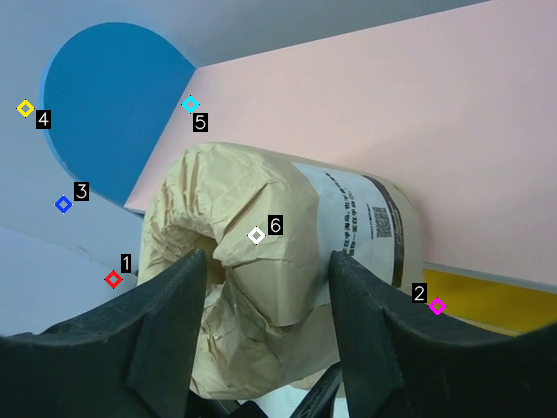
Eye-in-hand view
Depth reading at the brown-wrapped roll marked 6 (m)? 0.126
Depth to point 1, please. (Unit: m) 1.022
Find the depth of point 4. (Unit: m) 0.552
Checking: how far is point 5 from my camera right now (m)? 0.443
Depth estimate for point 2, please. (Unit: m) 0.319
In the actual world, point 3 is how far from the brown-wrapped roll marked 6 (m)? 0.776
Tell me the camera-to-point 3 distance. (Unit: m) 0.767
